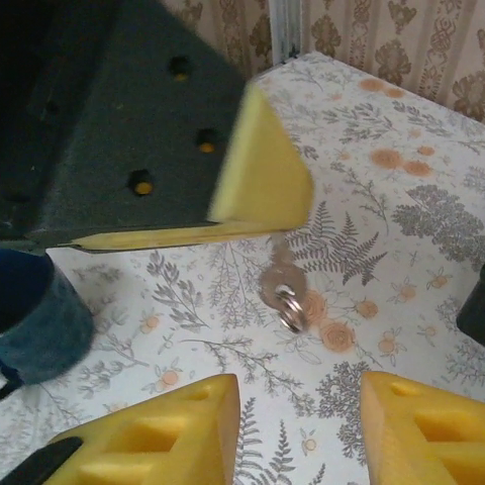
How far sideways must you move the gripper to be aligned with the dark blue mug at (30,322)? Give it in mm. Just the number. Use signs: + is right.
-183
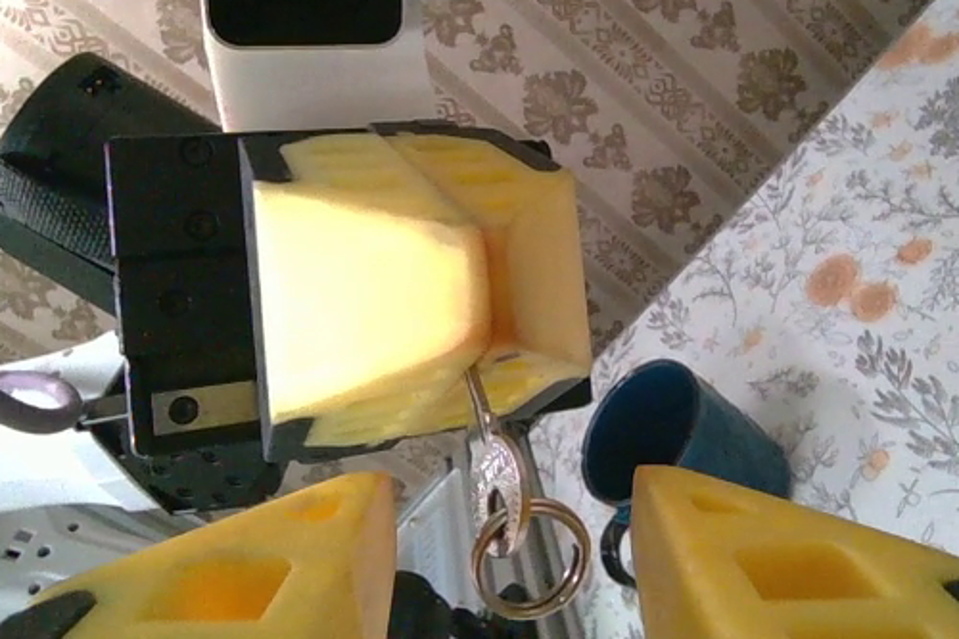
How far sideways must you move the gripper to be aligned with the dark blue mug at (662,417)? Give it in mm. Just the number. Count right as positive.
99
